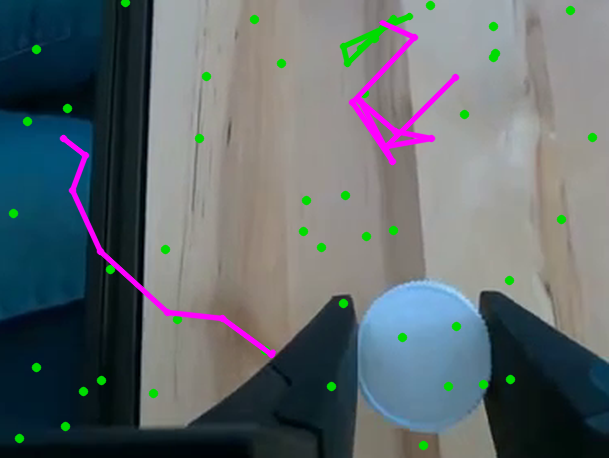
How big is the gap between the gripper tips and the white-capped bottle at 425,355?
Around 18 millimeters, I'd say.
